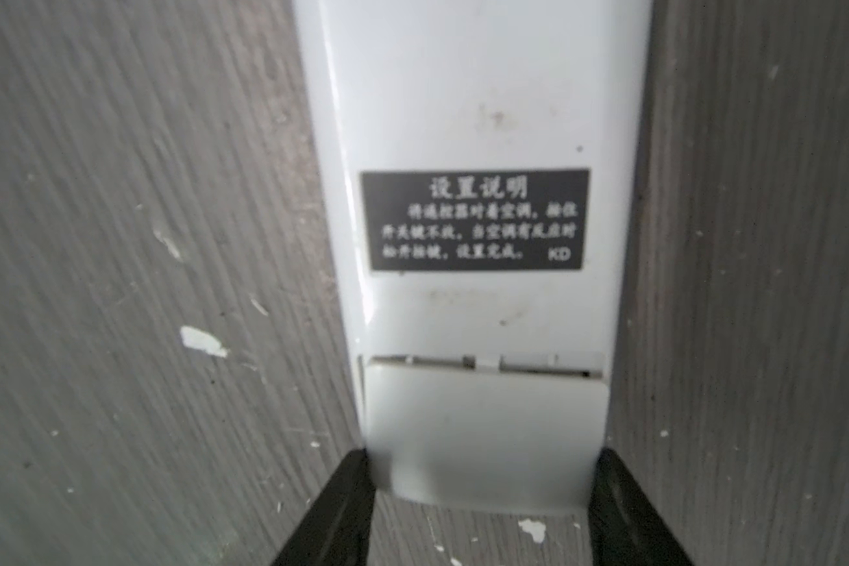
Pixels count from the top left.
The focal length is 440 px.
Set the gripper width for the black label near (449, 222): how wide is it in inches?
0.6 inches.
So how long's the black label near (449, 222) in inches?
1.4 inches.
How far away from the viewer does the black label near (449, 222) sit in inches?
2.8 inches.
